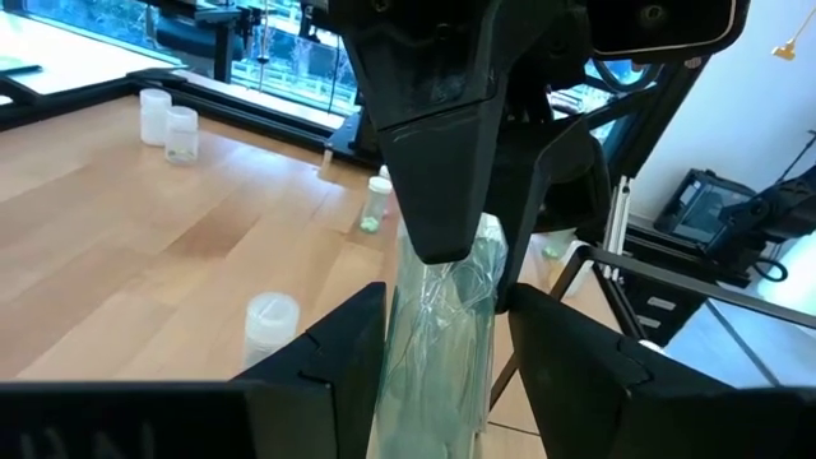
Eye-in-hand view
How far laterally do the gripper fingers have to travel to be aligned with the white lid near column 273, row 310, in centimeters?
Should be 10 centimeters left.

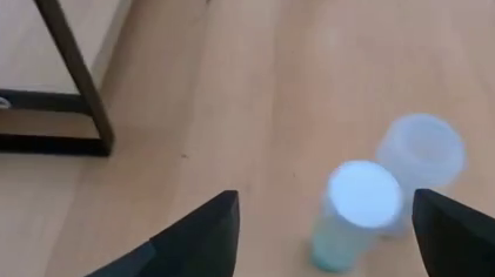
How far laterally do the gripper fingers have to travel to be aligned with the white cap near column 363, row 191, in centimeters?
Should be 1 centimeter right.

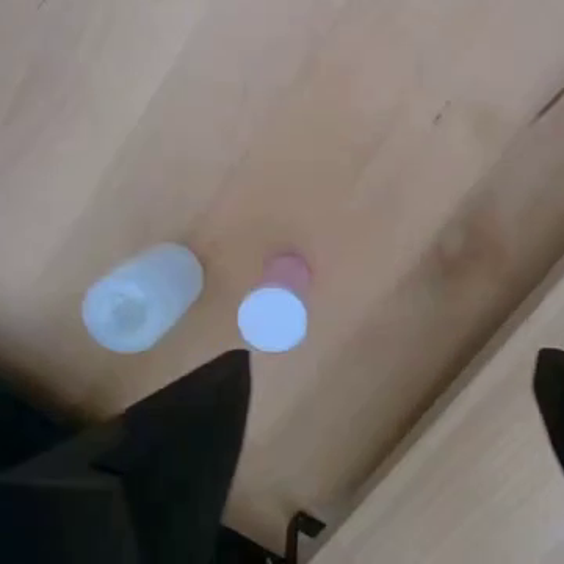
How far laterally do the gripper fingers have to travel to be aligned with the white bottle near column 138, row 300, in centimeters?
Should be 9 centimeters left.

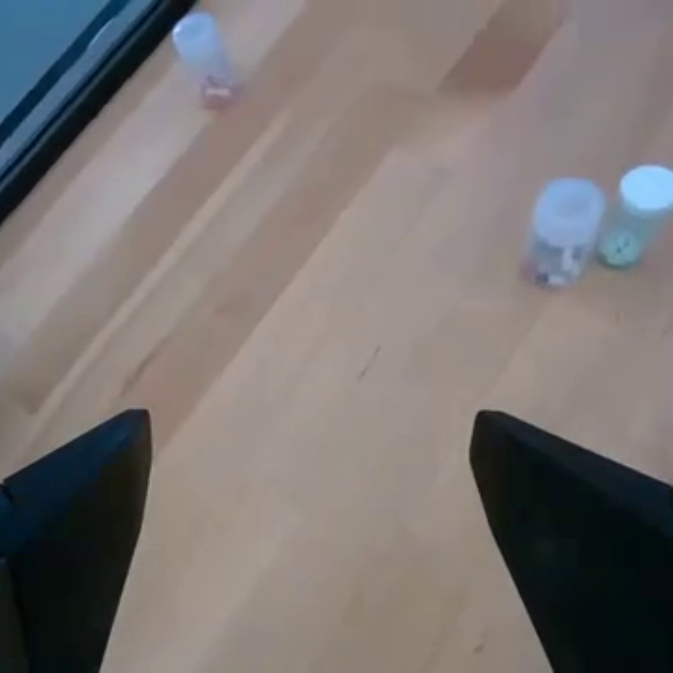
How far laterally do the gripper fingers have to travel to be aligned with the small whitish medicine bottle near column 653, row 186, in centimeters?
Should be 19 centimeters right.

